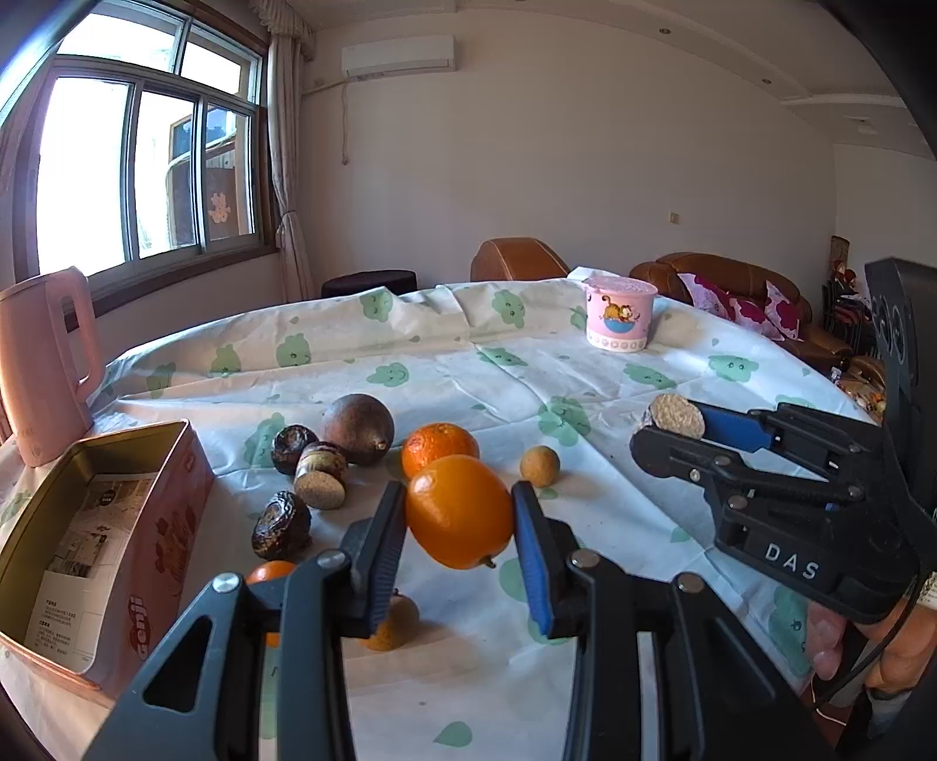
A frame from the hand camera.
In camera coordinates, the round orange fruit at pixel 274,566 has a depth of 13 cm.
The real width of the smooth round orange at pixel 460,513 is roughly 3 cm.
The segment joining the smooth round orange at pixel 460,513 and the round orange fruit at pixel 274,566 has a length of 9 cm.
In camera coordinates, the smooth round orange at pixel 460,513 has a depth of 10 cm.
